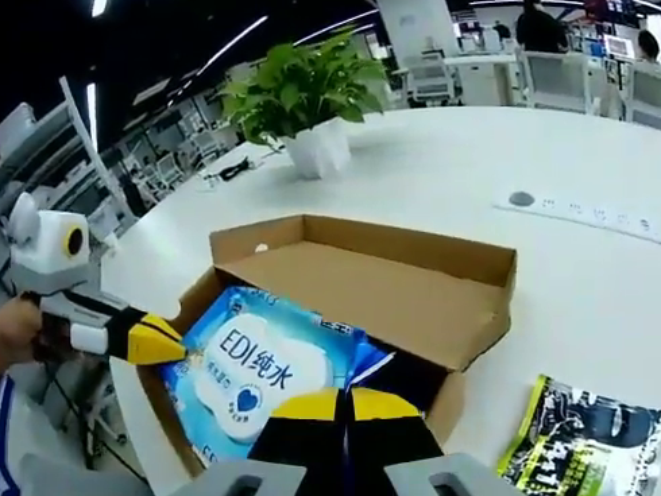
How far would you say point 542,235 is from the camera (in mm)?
286

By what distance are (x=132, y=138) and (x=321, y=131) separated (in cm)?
658.8

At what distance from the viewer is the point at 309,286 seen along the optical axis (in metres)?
0.258

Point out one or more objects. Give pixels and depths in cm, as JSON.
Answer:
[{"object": "brown box", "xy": [398, 282], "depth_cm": 26.4}, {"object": "plant", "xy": [304, 86], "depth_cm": 52.7}]

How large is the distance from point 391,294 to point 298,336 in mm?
104

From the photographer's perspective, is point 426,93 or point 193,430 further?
point 426,93

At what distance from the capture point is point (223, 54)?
16.252 ft

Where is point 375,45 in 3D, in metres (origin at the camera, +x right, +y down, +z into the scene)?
(0.851, -4.173, 4.685)

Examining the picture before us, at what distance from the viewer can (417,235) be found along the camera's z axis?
30.1cm

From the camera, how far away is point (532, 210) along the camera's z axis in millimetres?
325

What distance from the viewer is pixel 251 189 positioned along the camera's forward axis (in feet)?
2.673

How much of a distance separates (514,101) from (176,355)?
12.585 ft

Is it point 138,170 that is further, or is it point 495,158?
point 138,170

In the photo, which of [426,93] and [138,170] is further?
[138,170]

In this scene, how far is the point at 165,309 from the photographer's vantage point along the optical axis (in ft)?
1.563

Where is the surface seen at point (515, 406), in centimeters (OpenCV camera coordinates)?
(14.7, 12.4, 16.4)

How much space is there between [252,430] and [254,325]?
0.243 feet

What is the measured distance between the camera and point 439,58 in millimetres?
2359
